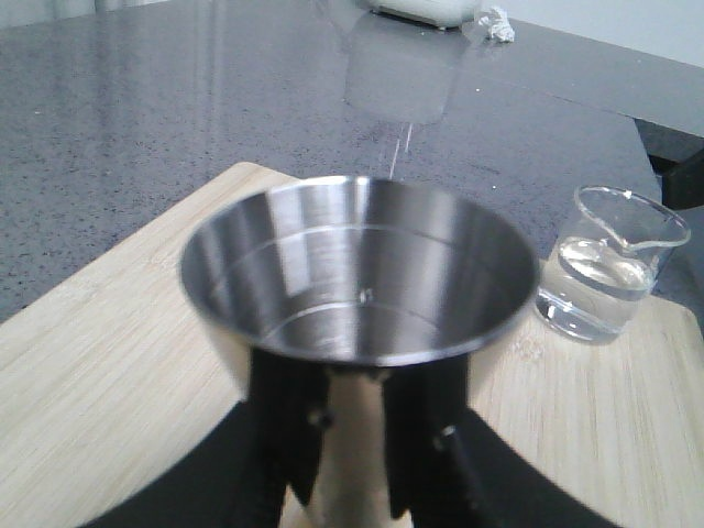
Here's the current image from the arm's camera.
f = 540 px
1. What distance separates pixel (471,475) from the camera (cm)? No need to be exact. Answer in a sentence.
The z-distance from the camera to pixel (471,475) is 7 centimeters.
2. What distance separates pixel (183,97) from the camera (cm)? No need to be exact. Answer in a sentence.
The z-distance from the camera to pixel (183,97) is 47 centimeters.
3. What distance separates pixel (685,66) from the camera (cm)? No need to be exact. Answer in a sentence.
The z-distance from the camera to pixel (685,66) is 117 centimeters.
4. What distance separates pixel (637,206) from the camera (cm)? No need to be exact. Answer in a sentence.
The z-distance from the camera to pixel (637,206) is 26 centimeters.
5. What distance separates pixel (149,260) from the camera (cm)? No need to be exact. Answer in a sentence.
The z-distance from the camera to pixel (149,260) is 25 centimeters.
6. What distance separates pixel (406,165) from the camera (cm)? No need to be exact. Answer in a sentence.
The z-distance from the camera to pixel (406,165) is 44 centimeters.
